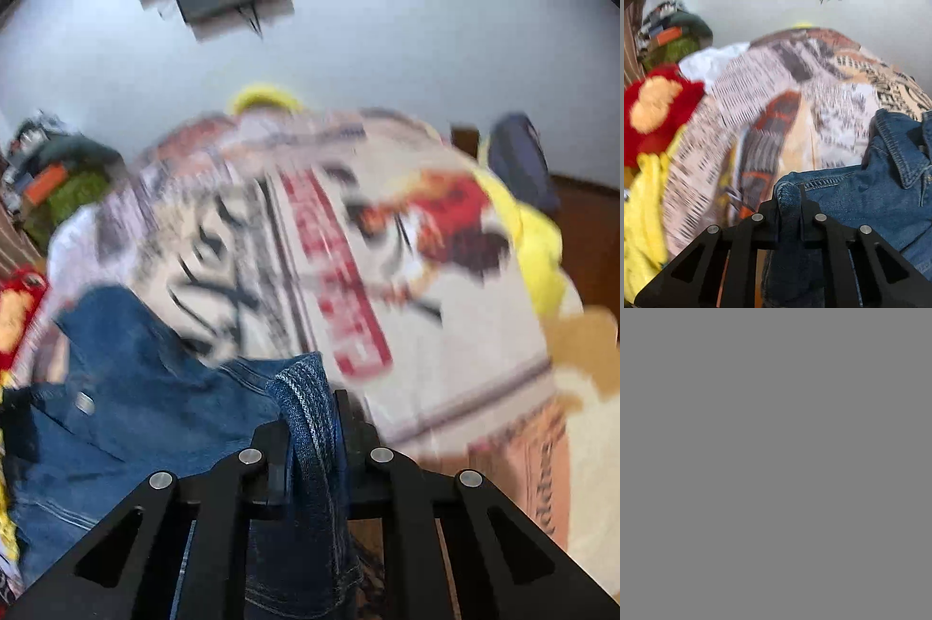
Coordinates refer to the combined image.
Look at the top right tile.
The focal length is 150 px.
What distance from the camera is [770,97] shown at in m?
0.27

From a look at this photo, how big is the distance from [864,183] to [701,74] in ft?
1.75

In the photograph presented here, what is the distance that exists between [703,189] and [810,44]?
463 mm

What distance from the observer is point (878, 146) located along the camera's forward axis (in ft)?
0.51

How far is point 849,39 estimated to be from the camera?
1.197 feet

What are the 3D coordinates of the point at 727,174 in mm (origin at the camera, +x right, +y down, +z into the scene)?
(-59, 24, 160)

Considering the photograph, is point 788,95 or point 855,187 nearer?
point 855,187

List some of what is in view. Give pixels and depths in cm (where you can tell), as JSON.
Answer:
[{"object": "blue denim jacket", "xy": [896, 196], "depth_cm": 12.6}, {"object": "printed sheet", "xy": [765, 107], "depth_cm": 20.5}, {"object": "yellow cloth", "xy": [640, 213]}]

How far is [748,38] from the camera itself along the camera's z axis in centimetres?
97.5

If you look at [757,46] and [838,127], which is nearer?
[838,127]

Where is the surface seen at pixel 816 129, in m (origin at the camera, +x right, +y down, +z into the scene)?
(0.054, -0.035, 0.201)

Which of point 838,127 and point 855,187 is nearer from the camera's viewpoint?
point 855,187

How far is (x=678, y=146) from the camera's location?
0.18 meters

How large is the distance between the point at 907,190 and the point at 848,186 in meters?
0.09

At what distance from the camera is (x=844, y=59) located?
31.7cm

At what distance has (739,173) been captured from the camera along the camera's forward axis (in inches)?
6.45

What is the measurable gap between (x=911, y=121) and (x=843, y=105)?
121 millimetres

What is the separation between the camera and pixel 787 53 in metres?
0.32
